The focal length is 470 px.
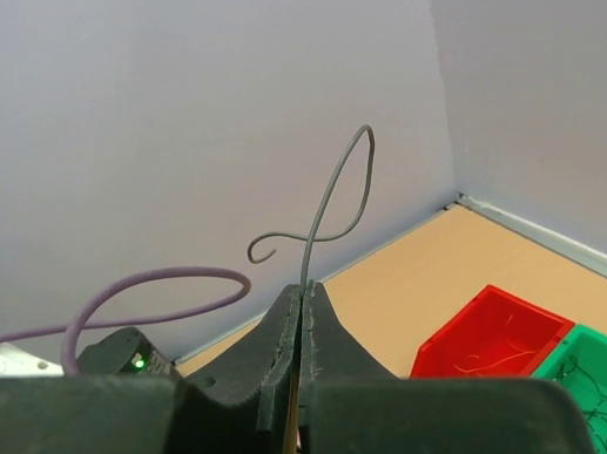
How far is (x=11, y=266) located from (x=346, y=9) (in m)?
0.631

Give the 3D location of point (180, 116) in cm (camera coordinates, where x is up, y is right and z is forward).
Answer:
(16.1, -18.0, 68.8)

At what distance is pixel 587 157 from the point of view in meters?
0.646

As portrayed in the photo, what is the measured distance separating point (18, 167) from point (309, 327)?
2.143 ft

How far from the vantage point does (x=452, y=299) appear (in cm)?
71.6

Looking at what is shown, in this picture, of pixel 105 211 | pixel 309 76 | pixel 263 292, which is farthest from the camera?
pixel 263 292

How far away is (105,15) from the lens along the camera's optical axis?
0.598 metres

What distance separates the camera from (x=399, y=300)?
74.7 centimetres

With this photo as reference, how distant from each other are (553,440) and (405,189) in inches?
35.83

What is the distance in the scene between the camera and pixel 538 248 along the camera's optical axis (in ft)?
2.464

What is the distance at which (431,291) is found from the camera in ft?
2.442

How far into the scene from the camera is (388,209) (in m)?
0.915

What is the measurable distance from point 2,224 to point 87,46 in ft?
0.880

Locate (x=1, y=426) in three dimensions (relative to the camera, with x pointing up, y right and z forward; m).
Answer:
(-0.014, -0.021, 0.032)

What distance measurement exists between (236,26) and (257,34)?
33mm

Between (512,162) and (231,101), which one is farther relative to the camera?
(512,162)

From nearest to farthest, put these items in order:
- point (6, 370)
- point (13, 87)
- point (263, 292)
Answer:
point (6, 370) < point (13, 87) < point (263, 292)

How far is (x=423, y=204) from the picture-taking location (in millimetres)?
951

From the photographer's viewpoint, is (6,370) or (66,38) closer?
(6,370)

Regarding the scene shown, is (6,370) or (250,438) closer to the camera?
(250,438)

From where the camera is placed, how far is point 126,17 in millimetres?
609

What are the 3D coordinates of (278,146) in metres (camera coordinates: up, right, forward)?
(0.133, -0.040, 0.770)

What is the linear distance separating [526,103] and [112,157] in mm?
623
